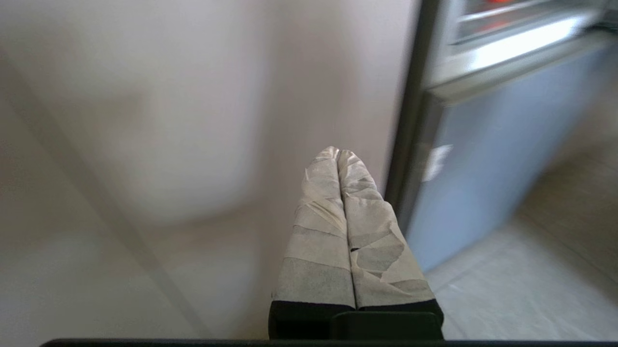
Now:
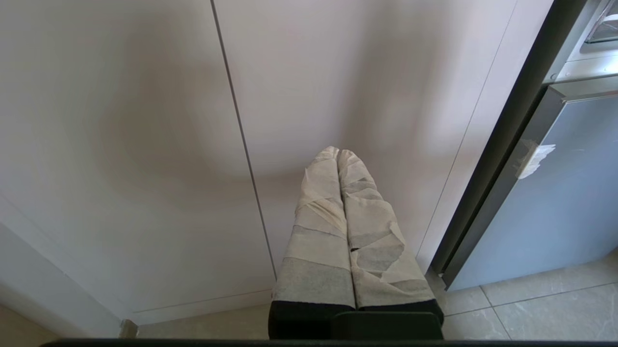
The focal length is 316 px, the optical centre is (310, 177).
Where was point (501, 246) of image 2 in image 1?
[425, 241]
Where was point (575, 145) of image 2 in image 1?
[463, 140]
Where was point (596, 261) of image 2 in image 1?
[503, 223]
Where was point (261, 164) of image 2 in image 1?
[141, 242]
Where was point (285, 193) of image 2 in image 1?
[185, 261]
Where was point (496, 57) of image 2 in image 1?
[372, 72]
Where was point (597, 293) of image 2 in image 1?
[509, 253]
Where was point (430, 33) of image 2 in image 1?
[296, 62]
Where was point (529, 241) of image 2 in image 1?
[447, 228]
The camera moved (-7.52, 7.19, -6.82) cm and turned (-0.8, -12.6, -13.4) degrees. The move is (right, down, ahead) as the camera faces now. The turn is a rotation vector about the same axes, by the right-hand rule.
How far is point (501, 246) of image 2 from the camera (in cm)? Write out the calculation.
In image 1: (425, 241)
Lens distortion: small
Without the rotation = (425, 241) rotated by (0.8, 12.6, 13.4) degrees = (490, 279)
Parallax in y = 279 - 246 = 33 px
Pixels from centre = 279 - 177 = 102 px
Depth = (focal length * move down - pixels from centre * move ahead) / parallax = (316 * 7.19 - 102 * (-6.82)) / 33 = (2272.04 - (-695.64)) / 33 = 2967.68 / 33 = 89.9 cm
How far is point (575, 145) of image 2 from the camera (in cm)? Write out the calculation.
In image 1: (463, 140)
Lens distortion: small
Without the rotation = (463, 140) rotated by (0.8, 12.6, 13.4) degrees = (566, 181)
Parallax in y = 181 - 145 = 36 px
Pixels from centre = 181 - 177 = 4 px
Depth = (focal length * move down - pixels from centre * move ahead) / parallax = (316 * 7.19 - 4 * (-6.82)) / 36 = (2272.04 - (-27.28)) / 36 = 2299.32 / 36 = 63.9 cm
